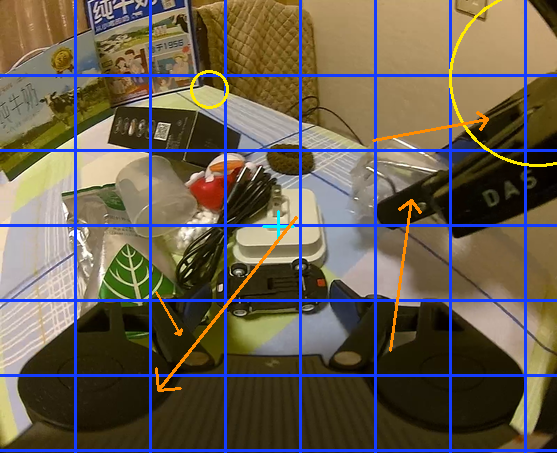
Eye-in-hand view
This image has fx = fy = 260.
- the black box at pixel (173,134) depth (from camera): 19.9 cm
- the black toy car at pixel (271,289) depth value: 15.2 cm
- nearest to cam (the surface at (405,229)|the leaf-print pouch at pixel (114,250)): The leaf-print pouch at pixel (114,250)
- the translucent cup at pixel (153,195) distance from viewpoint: 17.6 cm
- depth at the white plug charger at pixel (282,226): 16.9 cm
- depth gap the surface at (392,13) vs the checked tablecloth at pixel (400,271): 30.3 cm
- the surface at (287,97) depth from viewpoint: 80.6 cm
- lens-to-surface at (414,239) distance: 19.2 cm
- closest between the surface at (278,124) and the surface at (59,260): The surface at (59,260)
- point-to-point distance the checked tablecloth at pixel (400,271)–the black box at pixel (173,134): 21.0 cm
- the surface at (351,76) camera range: 69.7 cm
